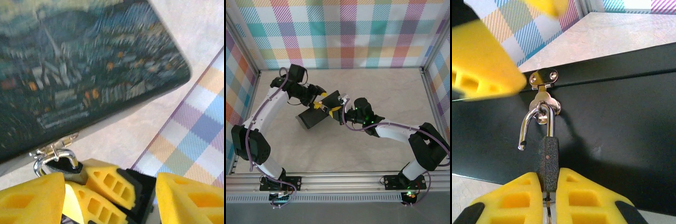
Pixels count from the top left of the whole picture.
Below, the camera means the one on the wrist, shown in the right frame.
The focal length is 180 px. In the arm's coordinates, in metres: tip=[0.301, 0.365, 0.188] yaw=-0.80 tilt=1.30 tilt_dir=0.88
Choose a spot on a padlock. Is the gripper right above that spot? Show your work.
Padlock: at (548, 156)
Spot straight below the gripper: (548, 181)
Gap right in the image: about 0.005 m
Gap up in the image: about 0.008 m
Image right, in the arm's axes = (cos(yaw), sin(yaw)) = (cos(-0.80), sin(-0.80)) = (0.697, -0.717)
Image up, in the arm's axes = (-sin(yaw), cos(yaw)) = (0.717, 0.697)
Move = gap right * image right + gap up * image up = 0.005 * (0.697, -0.717) + 0.008 * (0.717, 0.697) = (0.009, 0.002) m
Goal = tip + move = (0.301, 0.365) + (0.009, 0.002) = (0.310, 0.367) m
Length of the move = sqrt(0.009^2 + 0.002^2) = 0.009 m
Lined up (within 0.02 m)? 0.009 < 0.02, so yes
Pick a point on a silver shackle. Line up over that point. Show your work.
Silver shackle: at (523, 128)
Spot straight below the gripper: (548, 181)
Gap right in the image: about -0.013 m
Gap up in the image: about 0.034 m
Image right, in the arm's axes = (cos(yaw), sin(yaw)) = (cos(-0.80), sin(-0.80)) = (0.697, -0.717)
Image up, in the arm's axes = (-sin(yaw), cos(yaw)) = (0.717, 0.697)
Move = gap right * image right + gap up * image up = -0.013 * (0.697, -0.717) + 0.034 * (0.717, 0.697) = (0.015, 0.033) m
Goal = tip + move = (0.301, 0.365) + (0.015, 0.033) = (0.316, 0.398) m
Length of the move = sqrt(0.015^2 + 0.033^2) = 0.036 m
Lined up before moving (within 0.02 m)? 0.036 >= 0.02, so no
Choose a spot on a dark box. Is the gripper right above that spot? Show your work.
Dark box: at (622, 130)
Spot straight below the gripper: (548, 181)
Gap right in the image: about 0.043 m
Gap up in the image: about 0.024 m
Image right, in the arm's axes = (cos(yaw), sin(yaw)) = (cos(-0.80), sin(-0.80)) = (0.697, -0.717)
Image up, in the arm's axes = (-sin(yaw), cos(yaw)) = (0.717, 0.697)
Move = gap right * image right + gap up * image up = 0.043 * (0.697, -0.717) + 0.024 * (0.717, 0.697) = (0.047, -0.014) m
Goal = tip + move = (0.301, 0.365) + (0.047, -0.014) = (0.348, 0.351) m
Length of the move = sqrt(0.047^2 + (-0.014)^2) = 0.049 m
Lined up (within 0.02 m)? 0.049 >= 0.02, so no
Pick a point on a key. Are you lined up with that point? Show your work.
Key: at (548, 207)
Spot straight below the gripper: (548, 181)
Gap right in the image: about 0.001 m
Gap up in the image: about -0.013 m
Image right, in the arm's axes = (cos(yaw), sin(yaw)) = (cos(-0.80), sin(-0.80)) = (0.697, -0.717)
Image up, in the arm's axes = (-sin(yaw), cos(yaw)) = (0.717, 0.697)
Move = gap right * image right + gap up * image up = 0.001 * (0.697, -0.717) + (-0.013) * (0.717, 0.697) = (-0.009, -0.010) m
Goal = tip + move = (0.301, 0.365) + (-0.009, -0.010) = (0.292, 0.355) m
Length of the move = sqrt((-0.009)^2 + (-0.010)^2) = 0.013 m
Lined up (within 0.02 m)? 0.013 < 0.02, so yes
